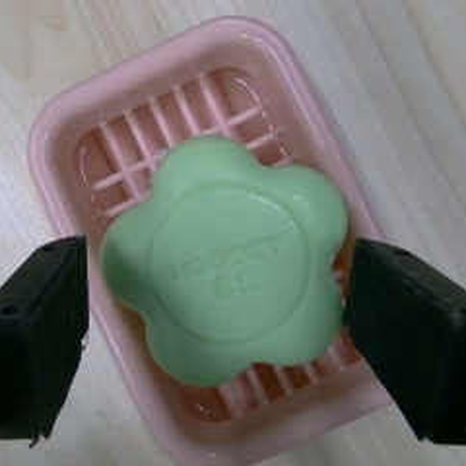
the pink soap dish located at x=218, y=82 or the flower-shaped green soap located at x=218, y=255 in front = the flower-shaped green soap
